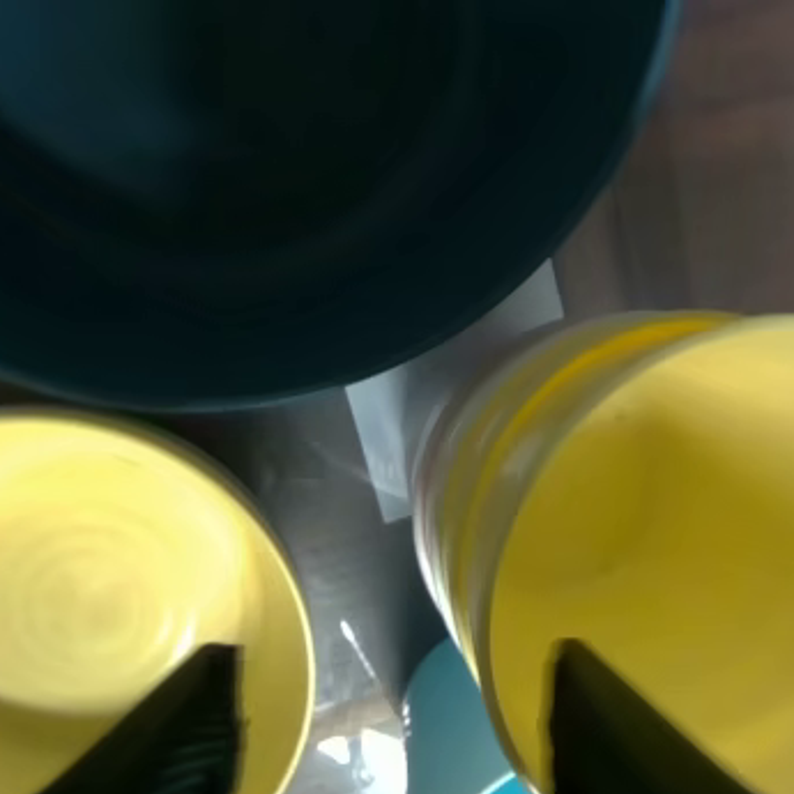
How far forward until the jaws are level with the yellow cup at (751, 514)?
Still 2.1 inches.
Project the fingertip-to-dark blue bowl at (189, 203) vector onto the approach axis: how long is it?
4.9 inches along the approach axis.
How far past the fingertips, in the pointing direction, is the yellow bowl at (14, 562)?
I'd say 3.6 inches.
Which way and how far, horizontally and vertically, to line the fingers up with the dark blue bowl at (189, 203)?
Correction is 1.9 inches left and 1.4 inches up.
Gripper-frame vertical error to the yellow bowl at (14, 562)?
You'd move 2.1 inches down.
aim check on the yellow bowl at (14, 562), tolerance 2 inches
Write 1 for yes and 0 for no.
0
